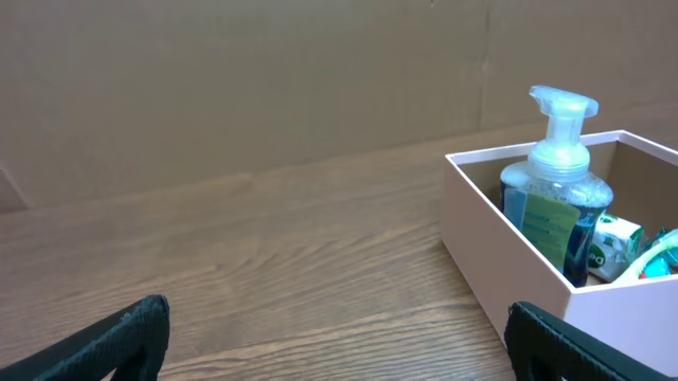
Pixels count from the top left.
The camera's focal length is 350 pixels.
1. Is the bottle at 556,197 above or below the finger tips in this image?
above
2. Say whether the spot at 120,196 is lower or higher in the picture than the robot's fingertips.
higher
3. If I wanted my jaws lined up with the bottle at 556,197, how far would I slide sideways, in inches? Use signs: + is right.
+6.6
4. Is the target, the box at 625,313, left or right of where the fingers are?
right
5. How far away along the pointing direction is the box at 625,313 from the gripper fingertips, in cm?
6.8
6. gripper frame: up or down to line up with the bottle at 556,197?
down
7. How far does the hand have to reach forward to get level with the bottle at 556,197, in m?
0.165
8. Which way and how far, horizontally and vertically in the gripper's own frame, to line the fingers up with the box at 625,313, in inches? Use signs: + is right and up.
+6.2, -2.8
